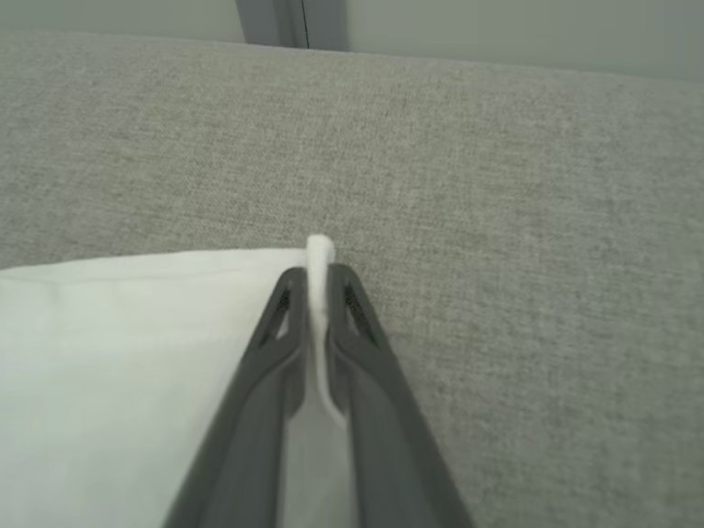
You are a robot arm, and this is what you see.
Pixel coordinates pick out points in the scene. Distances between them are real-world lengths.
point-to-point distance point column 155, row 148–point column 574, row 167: 14cm
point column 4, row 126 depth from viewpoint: 16cm
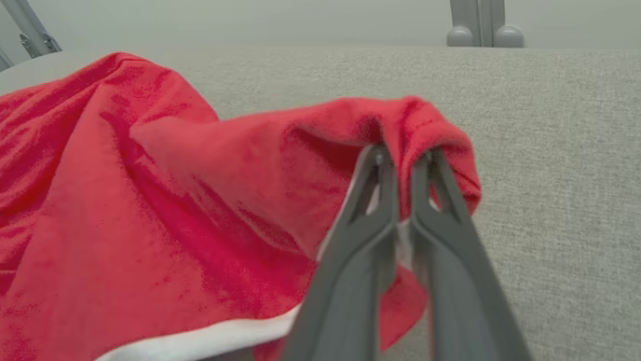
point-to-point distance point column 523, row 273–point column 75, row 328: 17cm
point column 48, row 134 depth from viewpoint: 26cm
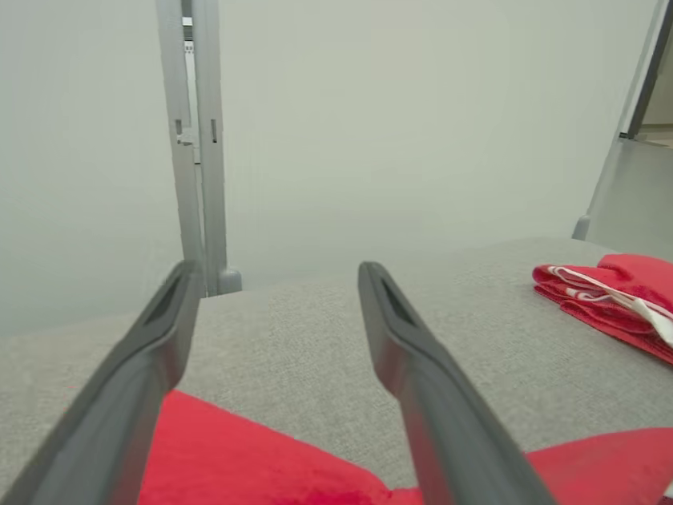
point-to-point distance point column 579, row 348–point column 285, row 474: 28cm
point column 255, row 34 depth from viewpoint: 55cm
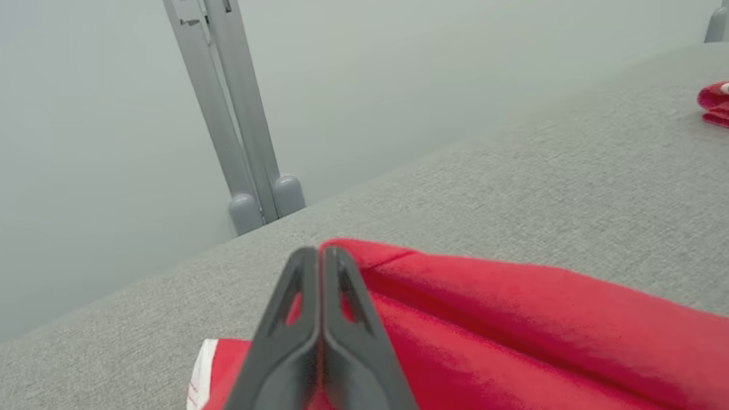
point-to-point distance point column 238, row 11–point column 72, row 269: 38cm
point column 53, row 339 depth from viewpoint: 29cm
